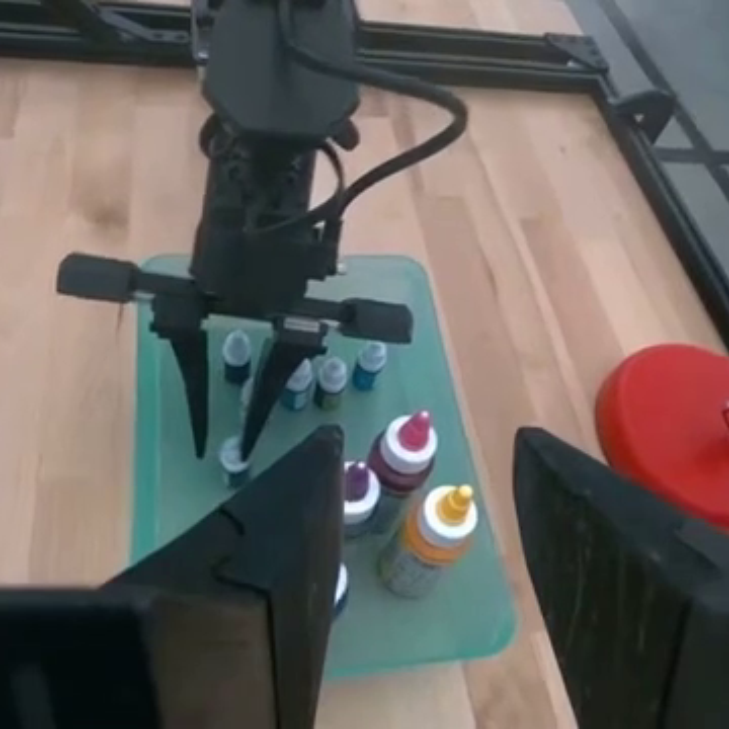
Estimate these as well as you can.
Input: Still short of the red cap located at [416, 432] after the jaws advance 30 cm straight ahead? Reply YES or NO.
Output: NO
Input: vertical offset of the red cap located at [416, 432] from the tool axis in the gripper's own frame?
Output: down: 9.3 cm
